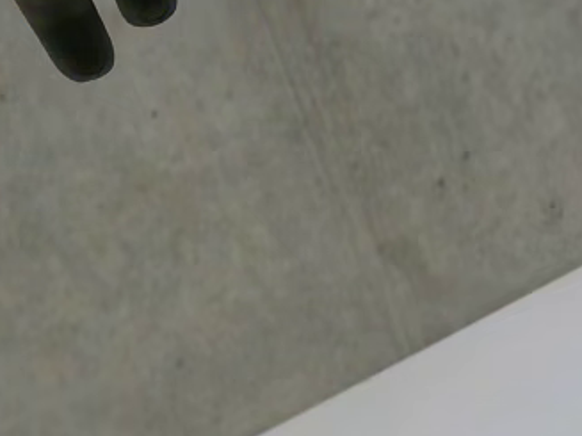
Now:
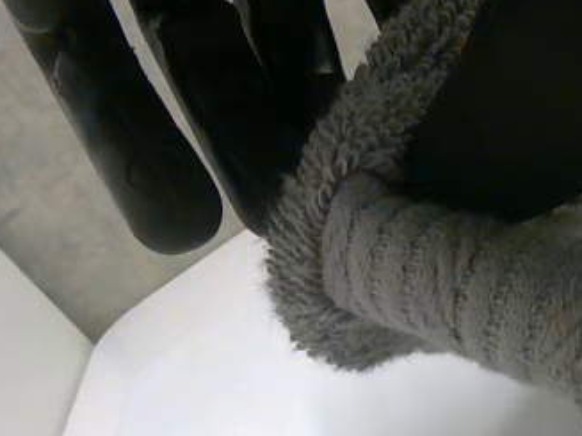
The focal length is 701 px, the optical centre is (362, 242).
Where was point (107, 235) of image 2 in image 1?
out of view
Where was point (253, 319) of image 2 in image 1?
out of view
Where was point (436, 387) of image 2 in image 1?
out of view
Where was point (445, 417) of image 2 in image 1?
out of view
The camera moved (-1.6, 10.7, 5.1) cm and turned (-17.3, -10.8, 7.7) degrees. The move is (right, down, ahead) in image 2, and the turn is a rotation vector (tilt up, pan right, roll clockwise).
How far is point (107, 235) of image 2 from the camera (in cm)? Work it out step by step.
In image 1: out of view, so can't triangulate
Depth ≈ 65.3 cm
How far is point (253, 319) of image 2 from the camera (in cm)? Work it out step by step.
In image 1: out of view, so can't triangulate
Depth ≈ 50.2 cm
